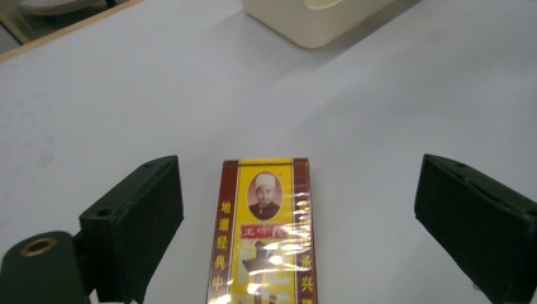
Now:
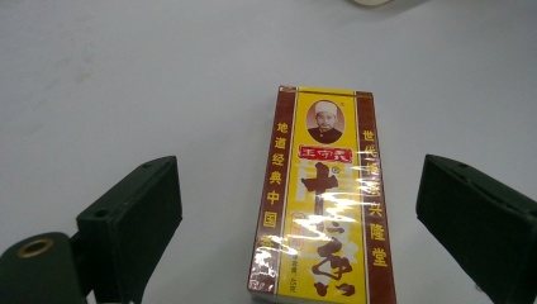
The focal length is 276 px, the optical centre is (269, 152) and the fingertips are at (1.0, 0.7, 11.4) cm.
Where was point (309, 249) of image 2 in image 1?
out of view
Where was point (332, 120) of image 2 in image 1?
[270, 194]
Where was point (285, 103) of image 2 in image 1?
[228, 179]
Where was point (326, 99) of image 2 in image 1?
[265, 171]
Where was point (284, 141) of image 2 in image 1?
[227, 222]
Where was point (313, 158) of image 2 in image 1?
[253, 238]
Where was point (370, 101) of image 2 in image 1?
[306, 168]
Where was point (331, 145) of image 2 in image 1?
[269, 220]
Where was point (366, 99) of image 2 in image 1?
[302, 166]
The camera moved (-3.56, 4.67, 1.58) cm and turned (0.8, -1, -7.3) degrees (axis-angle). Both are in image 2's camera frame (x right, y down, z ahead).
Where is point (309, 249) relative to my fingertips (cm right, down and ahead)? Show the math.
In image 1: out of view, so can't triangulate
Depth ≈ 11.6 cm
Right of the camera = (x - centre x) · depth / focal length = (309 - 269) · 11.6 / 276 = 1.7 cm
Down from the camera = (y - centre y) · depth / focal length = (249 - 152) · 11.6 / 276 = 4.1 cm
From the fingertips = (right, down, depth) - fingertips = (1.7, 4.1, 11.6) - (1.0, 0.7, 11.4) = (0.7, 3.4, 0.2) cm
Between the fingers? no
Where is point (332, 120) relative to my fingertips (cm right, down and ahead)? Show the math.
In image 1: (270, 194)
Lens distortion: small
Without the rotation = (270, 194) rotated by (-0.8, 1, 7.3) degrees = (269, 198)
Shift in y = 198 - 120 = 78 px
Pixels from centre = 198 - 152 = 46 px
Depth = (focal length · move down - pixels from centre · move ahead) / shift = (276 · 4.67 - 46 · 1.58) / 78 = (1288.92 - 72.68) / 78 = 1216.24 / 78 = 15.6 cm
Right of the camera = (x - centre x) · depth / focal length = (332 - 269) · 15.6 / 276 = 3.6 cm
Down from the camera = (y - centre y) · depth / focal length = (120 - 152) · 15.6 / 276 = -1.8 cm
From the fingertips = (right, down, depth) - fingertips = (3.6, -1.8, 15.6) - (1.0, 0.7, 11.4) = (2.6, -2.5, 4.2) cm
Between the fingers? no
